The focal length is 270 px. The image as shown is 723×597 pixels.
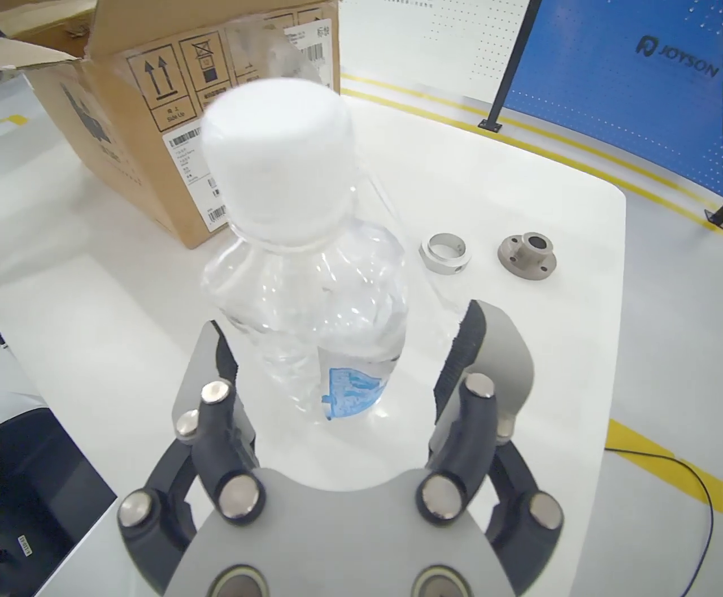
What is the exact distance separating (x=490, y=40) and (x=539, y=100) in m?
0.424

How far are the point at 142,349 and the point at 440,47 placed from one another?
208.2cm

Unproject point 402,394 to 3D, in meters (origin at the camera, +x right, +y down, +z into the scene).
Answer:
(0.038, 0.071, 0.198)

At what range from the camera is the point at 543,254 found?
0.246m

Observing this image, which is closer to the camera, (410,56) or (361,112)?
(361,112)

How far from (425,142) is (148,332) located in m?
0.427

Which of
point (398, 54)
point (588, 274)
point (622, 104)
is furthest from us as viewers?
point (398, 54)

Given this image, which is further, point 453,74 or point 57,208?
point 453,74

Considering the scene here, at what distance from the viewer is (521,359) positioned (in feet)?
0.261

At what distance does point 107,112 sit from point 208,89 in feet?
0.230

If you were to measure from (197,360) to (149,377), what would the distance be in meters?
0.155

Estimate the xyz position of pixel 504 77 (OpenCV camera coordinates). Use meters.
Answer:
(0.846, -1.205, 1.355)

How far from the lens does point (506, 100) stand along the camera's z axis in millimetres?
1492

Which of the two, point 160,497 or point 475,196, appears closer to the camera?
point 160,497

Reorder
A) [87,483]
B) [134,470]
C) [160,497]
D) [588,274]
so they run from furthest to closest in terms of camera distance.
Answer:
[87,483] → [588,274] → [134,470] → [160,497]

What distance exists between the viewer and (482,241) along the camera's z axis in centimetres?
29.1

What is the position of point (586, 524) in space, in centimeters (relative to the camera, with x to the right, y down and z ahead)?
(15.1, 14.2, 15.5)

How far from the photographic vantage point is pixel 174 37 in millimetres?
157

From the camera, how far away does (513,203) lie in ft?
1.075

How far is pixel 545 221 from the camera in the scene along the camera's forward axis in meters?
0.311

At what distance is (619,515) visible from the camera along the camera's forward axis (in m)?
0.632

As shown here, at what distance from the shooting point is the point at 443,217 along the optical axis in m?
0.310

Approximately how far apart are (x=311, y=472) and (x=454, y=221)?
28.1cm
